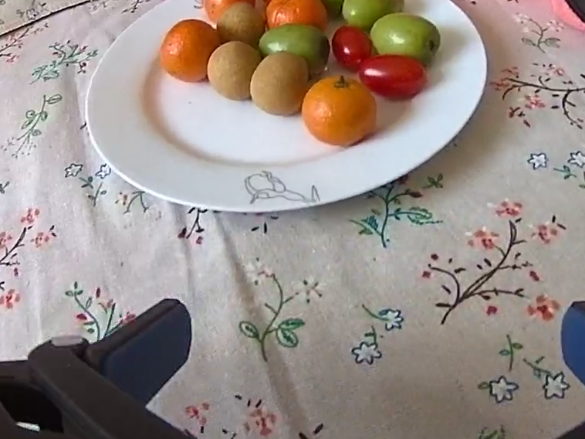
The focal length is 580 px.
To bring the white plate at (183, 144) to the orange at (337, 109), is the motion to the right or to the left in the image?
right
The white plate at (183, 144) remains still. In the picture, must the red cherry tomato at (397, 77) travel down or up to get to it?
down
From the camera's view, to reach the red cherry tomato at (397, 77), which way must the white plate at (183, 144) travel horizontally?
right
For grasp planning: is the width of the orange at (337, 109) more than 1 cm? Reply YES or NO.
YES
